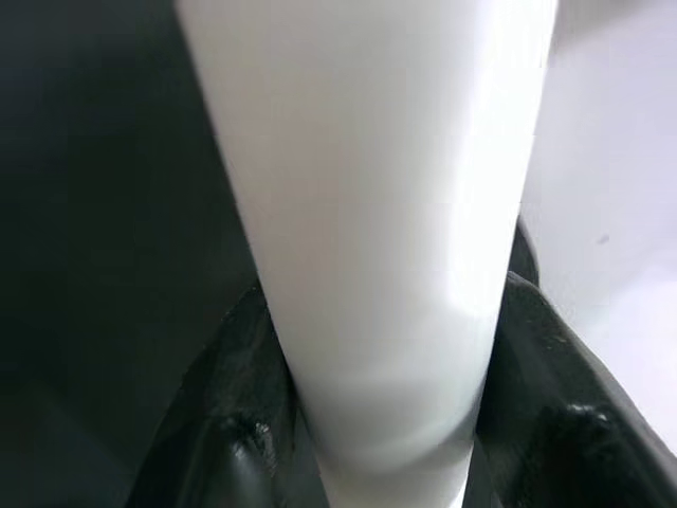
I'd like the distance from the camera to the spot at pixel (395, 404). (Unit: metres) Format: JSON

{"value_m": 0.062}

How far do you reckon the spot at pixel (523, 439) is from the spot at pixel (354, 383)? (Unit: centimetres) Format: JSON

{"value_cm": 2.5}

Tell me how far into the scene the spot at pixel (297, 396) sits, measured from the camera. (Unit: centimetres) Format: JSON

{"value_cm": 7.1}

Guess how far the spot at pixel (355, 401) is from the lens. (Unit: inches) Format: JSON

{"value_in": 2.5}

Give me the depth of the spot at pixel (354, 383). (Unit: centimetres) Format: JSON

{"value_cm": 6.1}

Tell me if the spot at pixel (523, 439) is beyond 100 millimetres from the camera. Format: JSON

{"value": false}

